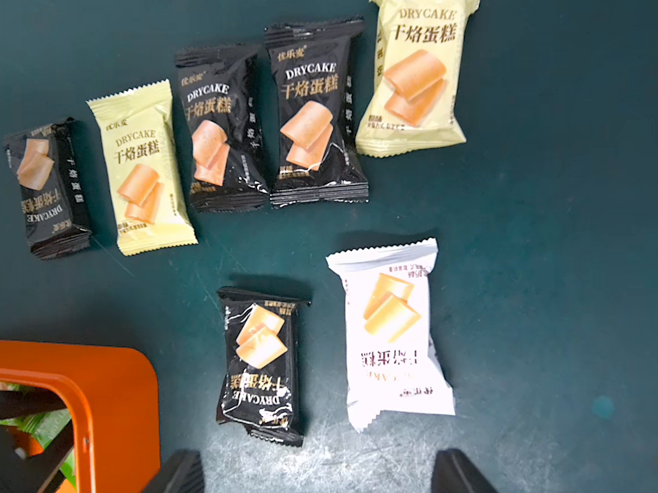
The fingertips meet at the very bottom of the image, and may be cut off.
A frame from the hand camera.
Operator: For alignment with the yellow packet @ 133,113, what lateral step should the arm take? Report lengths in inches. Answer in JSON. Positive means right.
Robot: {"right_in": -4.1}
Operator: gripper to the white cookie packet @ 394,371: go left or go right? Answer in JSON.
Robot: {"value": "right"}
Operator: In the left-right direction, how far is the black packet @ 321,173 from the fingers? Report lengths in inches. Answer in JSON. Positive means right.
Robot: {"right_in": 0.4}
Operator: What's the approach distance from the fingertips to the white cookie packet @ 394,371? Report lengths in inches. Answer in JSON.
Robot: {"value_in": 3.6}
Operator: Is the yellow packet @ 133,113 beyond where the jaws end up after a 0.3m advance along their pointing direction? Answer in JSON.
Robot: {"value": false}
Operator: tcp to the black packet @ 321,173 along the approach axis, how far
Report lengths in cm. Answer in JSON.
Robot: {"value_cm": 13.9}
